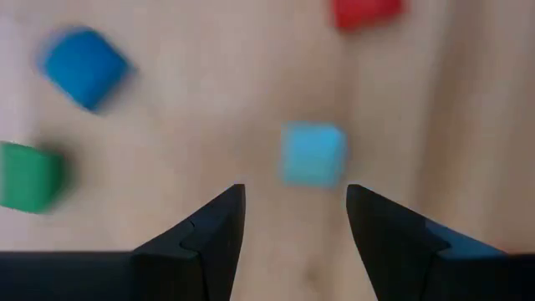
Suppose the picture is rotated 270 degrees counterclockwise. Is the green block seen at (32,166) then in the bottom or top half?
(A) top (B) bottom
A
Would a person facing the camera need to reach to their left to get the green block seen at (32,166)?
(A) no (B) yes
A
